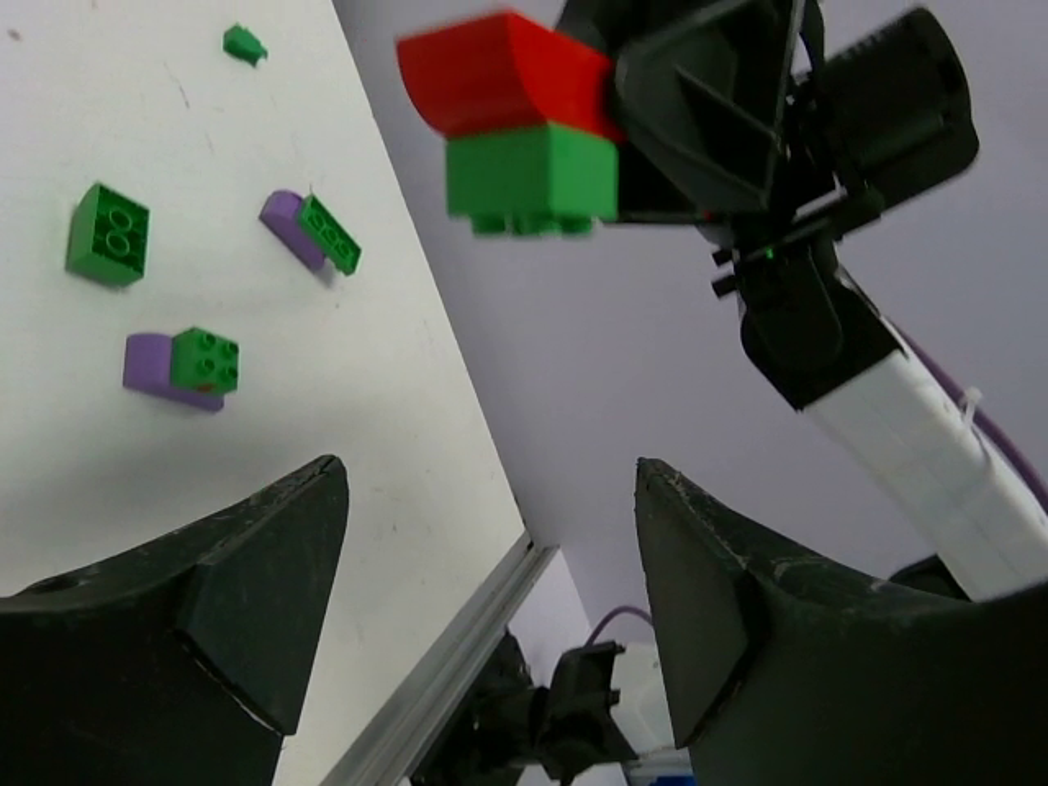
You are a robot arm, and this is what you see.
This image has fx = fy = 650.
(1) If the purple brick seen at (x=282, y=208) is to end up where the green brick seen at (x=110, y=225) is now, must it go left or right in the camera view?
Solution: Left.
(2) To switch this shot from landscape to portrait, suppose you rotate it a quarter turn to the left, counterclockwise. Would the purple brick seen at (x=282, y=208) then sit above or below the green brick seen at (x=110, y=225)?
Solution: Above.
